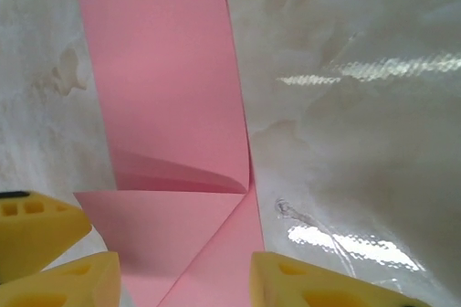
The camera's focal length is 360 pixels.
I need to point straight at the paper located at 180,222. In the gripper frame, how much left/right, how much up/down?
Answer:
left 0.1 inches, down 1.4 inches
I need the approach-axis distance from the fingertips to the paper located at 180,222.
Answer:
2.4 inches
